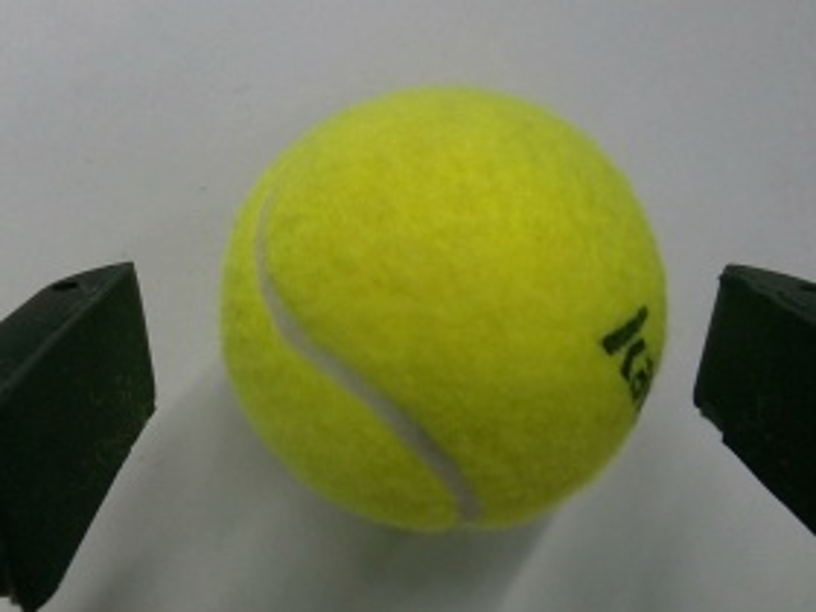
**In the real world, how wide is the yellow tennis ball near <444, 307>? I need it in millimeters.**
Around 58 millimeters across.

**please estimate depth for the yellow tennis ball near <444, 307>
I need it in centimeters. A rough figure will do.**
Depth: 7 centimeters.

